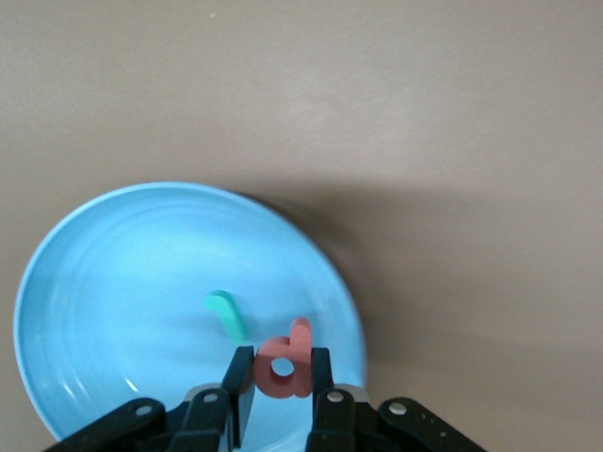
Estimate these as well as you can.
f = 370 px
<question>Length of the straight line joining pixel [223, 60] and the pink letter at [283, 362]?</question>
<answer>About 152 mm</answer>
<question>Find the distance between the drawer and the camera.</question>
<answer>Not in the image</answer>
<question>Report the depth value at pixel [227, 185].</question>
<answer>About 202 mm</answer>
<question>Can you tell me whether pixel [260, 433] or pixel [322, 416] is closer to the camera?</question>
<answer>Pixel [322, 416]</answer>
